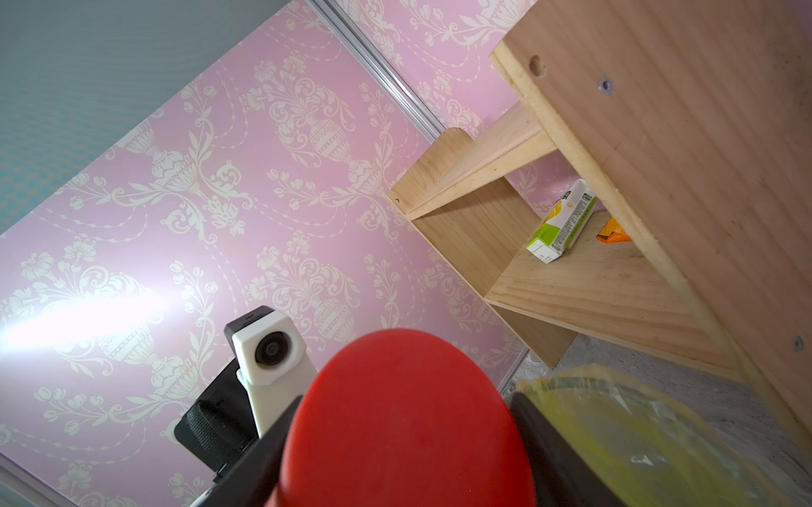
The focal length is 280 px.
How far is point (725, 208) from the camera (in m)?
0.180
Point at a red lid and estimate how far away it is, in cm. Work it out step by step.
Pixel: (404, 434)
Edge pixels: (294, 418), (512, 418)
Apparent size = 512 − 294 = 218 px
True size ≈ 5.5 cm
Distance = focal length × true size / apparent size = 280 × 5.5 / 218 = 7.1 cm
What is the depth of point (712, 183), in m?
0.178
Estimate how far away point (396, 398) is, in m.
0.072
